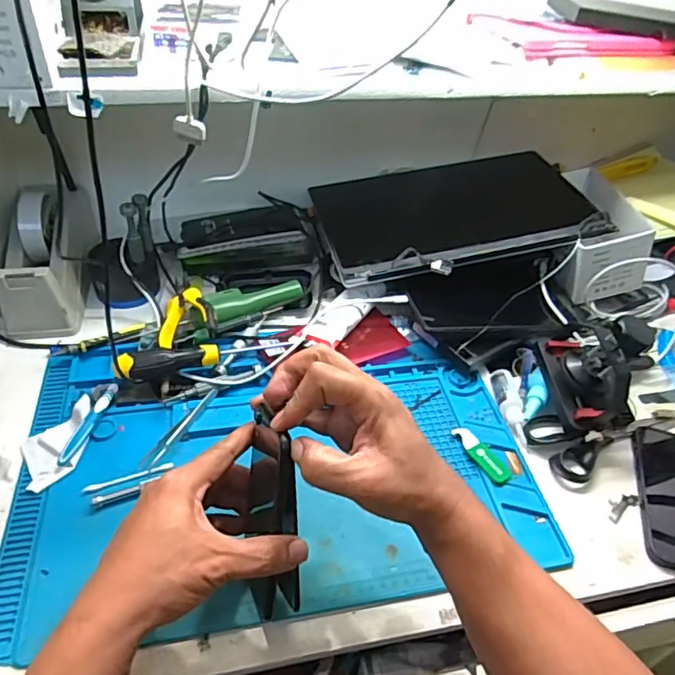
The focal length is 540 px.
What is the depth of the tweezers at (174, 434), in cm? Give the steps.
Edge pixels: (217, 389), (141, 470)
Real size across the line of sight ≈ 11.1 cm
Size in pixels = √((217 - 141)² + (470 - 389)²) = 111 px
Depth = focal length · real size / size in pixels = 540 · 11.1 / 111 = 54.0 cm
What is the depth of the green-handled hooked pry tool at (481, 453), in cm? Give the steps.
Edge pixels: (454, 428), (507, 482)
Real size across the line of sight ≈ 7.6 cm
Size in pixels = √((507 - 454)² + (482 - 428)²) = 76 px
Depth = focal length · real size / size in pixels = 540 · 7.6 / 76 = 54.0 cm
